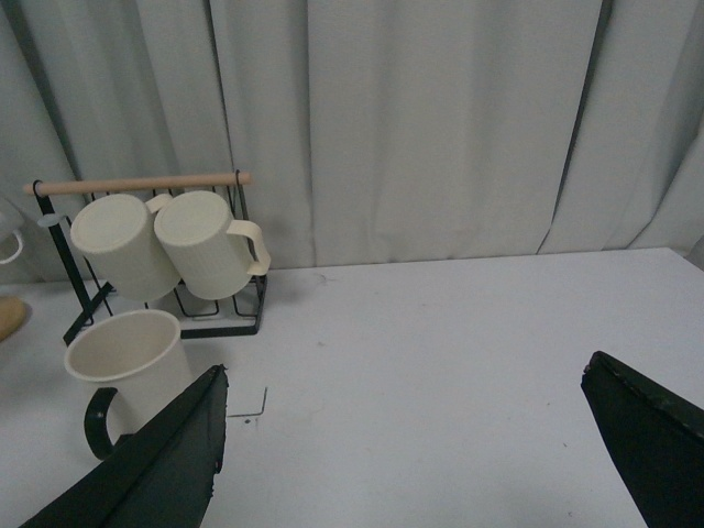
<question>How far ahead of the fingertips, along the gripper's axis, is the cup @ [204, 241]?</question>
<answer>295 millimeters</answer>
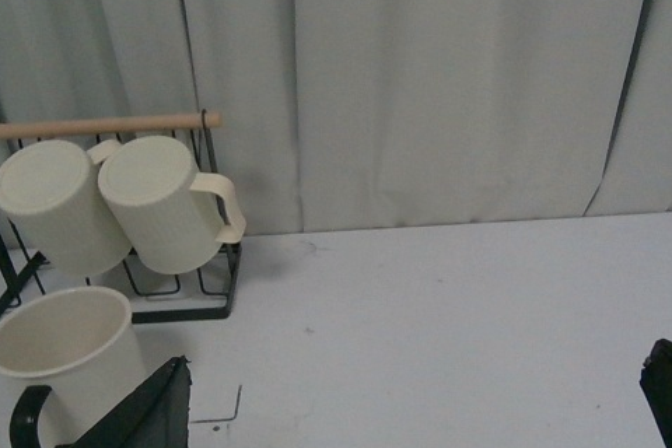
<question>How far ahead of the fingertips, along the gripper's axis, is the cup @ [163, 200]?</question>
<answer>297 millimeters</answer>
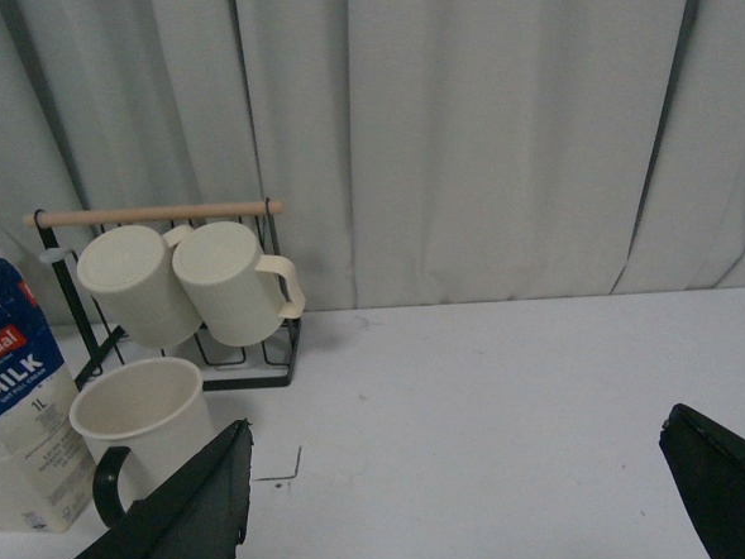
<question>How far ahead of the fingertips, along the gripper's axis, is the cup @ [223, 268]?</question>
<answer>307 millimeters</answer>
